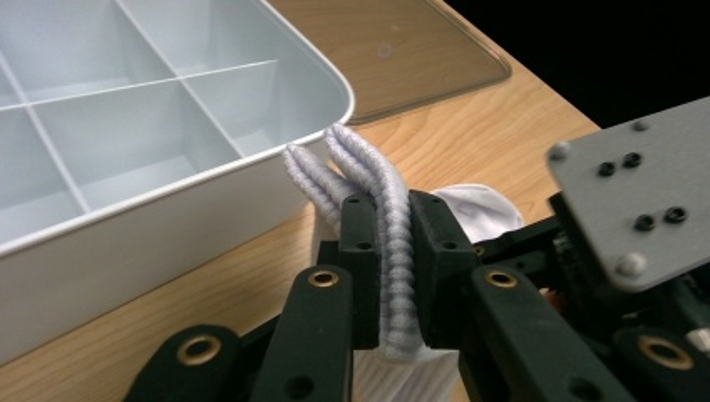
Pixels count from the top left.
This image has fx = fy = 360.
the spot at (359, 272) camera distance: 3 inches
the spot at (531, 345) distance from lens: 2 inches
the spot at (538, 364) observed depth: 2 inches
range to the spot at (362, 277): 3 inches
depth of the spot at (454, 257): 3 inches
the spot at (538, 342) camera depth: 2 inches
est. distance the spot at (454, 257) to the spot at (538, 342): 1 inch
